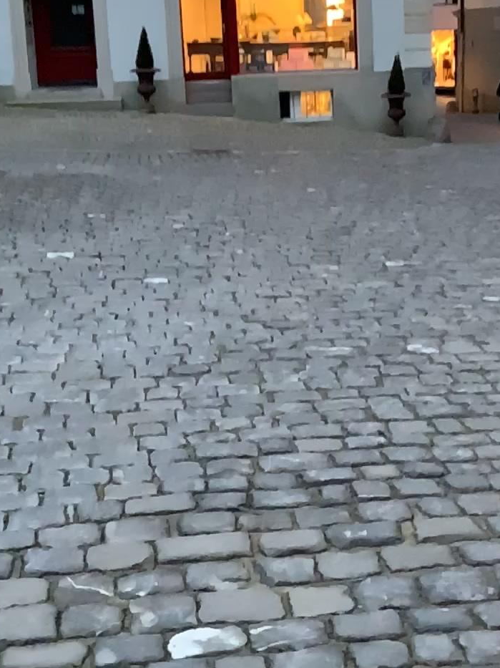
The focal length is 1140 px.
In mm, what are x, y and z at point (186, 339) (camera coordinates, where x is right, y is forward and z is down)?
(-254, 4639, 19)

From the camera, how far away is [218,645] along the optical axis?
2.44 m

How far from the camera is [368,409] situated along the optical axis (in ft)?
12.6

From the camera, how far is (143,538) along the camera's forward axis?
2934 mm

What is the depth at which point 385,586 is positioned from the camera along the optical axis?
265cm

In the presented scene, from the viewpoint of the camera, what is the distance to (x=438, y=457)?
11.2 feet

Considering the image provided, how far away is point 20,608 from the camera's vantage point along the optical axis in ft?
8.58

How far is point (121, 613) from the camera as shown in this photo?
8.46 feet

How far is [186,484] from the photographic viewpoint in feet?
10.7

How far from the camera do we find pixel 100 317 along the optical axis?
196 inches
